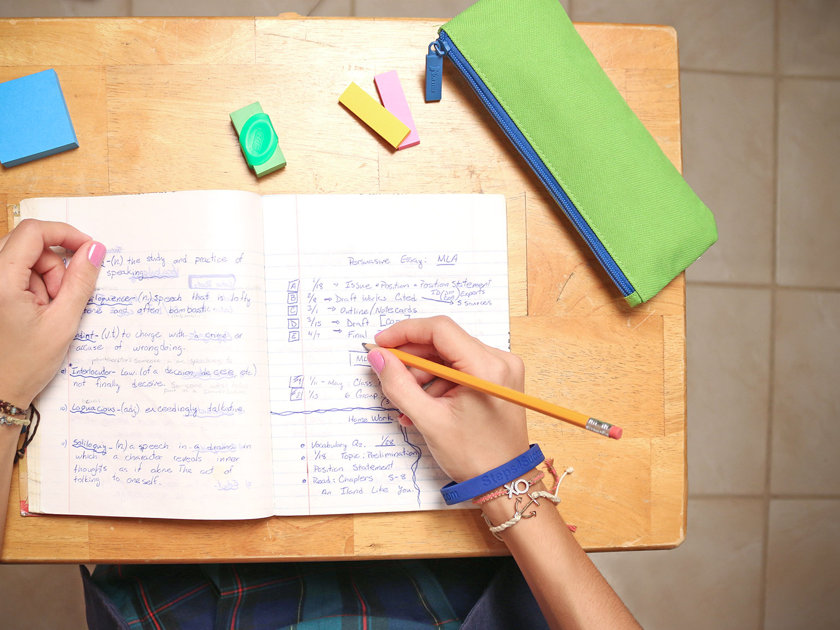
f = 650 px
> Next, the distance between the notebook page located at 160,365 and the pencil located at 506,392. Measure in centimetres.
approximately 25.8 cm
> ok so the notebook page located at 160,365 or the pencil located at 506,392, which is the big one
the notebook page
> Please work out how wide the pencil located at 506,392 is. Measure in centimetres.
approximately 0.7 cm
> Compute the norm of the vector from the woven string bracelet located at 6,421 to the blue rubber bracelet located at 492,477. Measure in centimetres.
approximately 34.9 cm
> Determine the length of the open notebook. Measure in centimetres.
approximately 39.5 cm
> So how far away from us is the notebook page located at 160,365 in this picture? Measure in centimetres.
approximately 48.7 cm
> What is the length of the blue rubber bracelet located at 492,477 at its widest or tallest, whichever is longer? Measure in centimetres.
approximately 7.6 cm
